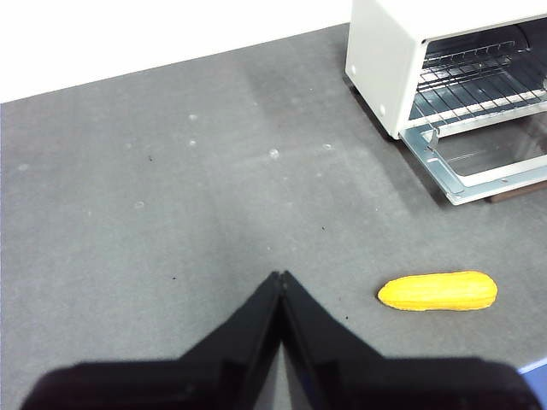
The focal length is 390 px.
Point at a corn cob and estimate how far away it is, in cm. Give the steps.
Pixel: (438, 291)
Edges: (378, 291), (497, 291)
Apparent span = 497 - 378 = 119 px
Physical span ~ 13.3 cm
Distance = focal length * physical span / apparent span = 390 * 13.3 / 119 = 43.6 cm
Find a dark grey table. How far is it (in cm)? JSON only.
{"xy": [171, 213], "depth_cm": 59.0}
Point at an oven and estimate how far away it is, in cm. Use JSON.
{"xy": [444, 68], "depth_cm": 73.9}
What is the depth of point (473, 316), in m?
0.47
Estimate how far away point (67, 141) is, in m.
0.70
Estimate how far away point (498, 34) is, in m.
0.75
